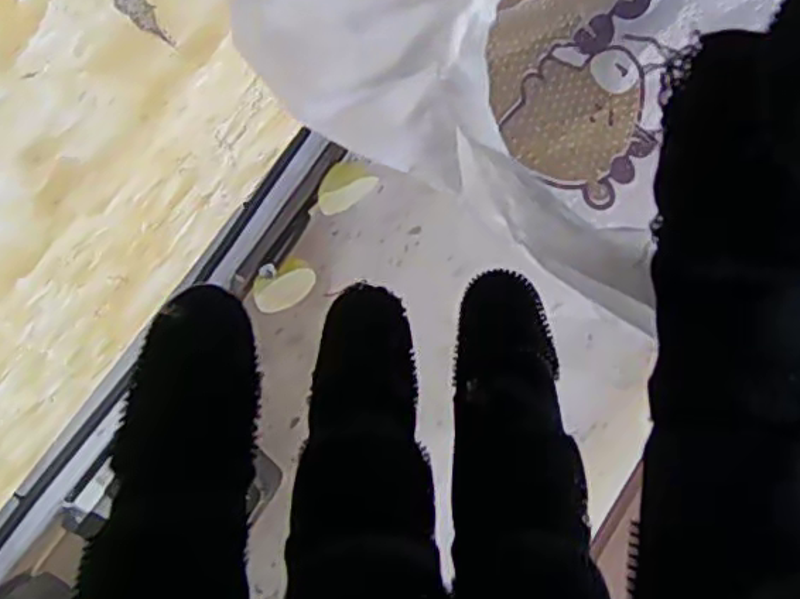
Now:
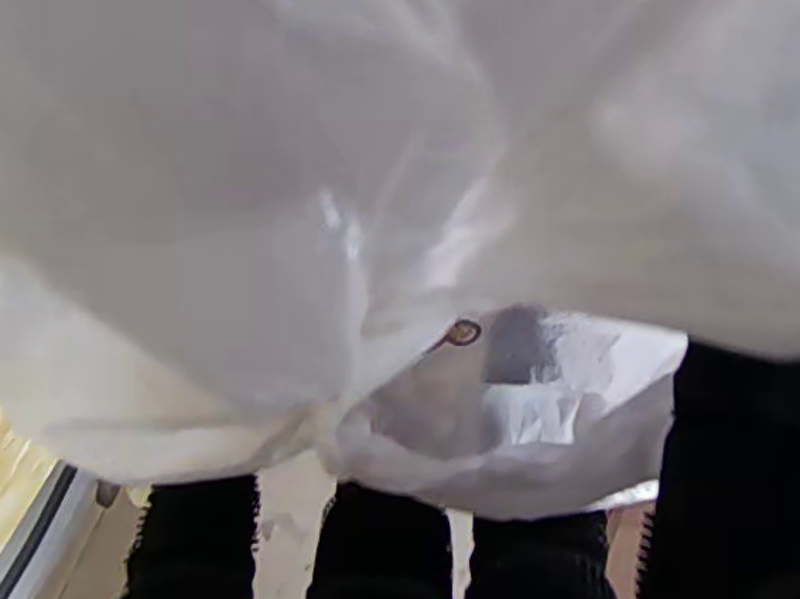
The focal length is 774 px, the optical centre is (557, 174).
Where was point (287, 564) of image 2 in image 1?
hidden
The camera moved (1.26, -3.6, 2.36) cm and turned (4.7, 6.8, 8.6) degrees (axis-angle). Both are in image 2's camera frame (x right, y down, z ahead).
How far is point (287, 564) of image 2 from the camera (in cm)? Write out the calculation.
Match in image 1: hidden, so can't triangulate
Depth by eye: about 47.0 cm
